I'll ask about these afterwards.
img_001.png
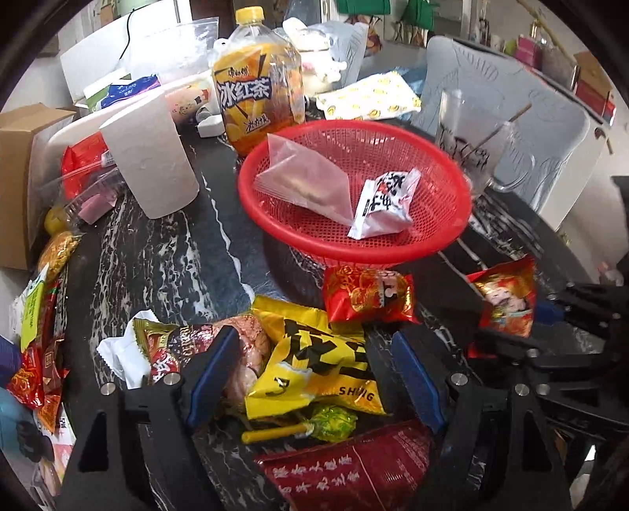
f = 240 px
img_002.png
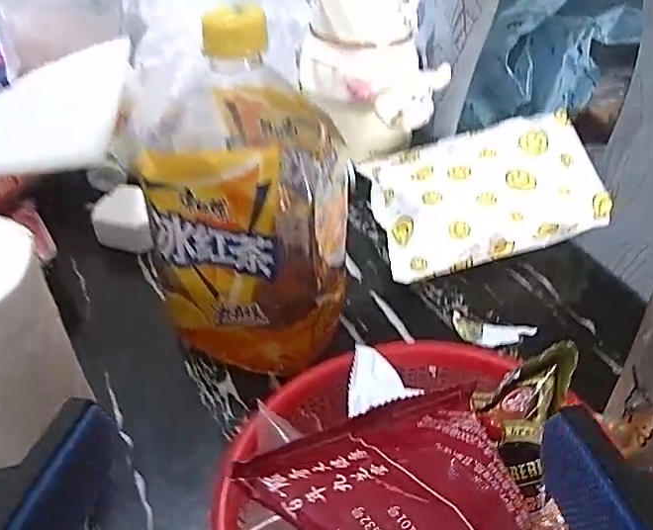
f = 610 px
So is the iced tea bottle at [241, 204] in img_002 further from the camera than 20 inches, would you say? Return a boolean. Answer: False
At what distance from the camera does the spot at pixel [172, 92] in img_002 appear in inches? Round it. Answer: 16 inches
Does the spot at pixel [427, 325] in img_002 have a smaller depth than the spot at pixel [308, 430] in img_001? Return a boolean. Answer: False
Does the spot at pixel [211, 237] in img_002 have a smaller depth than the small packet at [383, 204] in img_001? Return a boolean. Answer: False
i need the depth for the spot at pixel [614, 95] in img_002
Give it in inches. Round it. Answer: 60 inches
